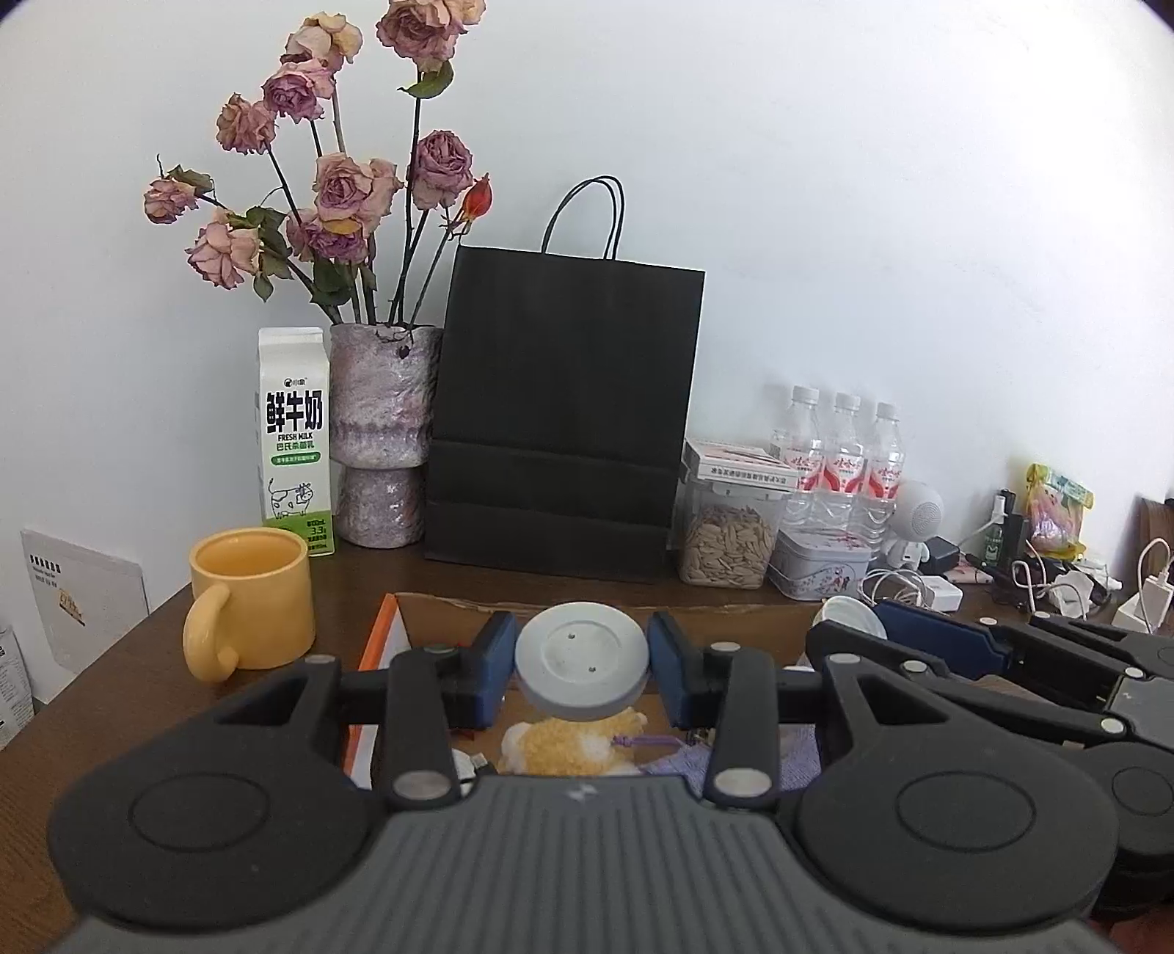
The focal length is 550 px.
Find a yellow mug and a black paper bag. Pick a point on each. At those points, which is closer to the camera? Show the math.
Yellow mug: at (250, 617), depth ≈ 31.8 cm
Black paper bag: at (564, 379), depth ≈ 53.3 cm
Comparison: 31.8 < 53.3
Closer to the camera: yellow mug
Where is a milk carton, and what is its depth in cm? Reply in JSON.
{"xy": [295, 369], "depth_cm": 46.7}
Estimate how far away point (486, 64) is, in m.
0.527
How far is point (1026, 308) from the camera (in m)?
0.613
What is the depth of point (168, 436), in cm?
63.7
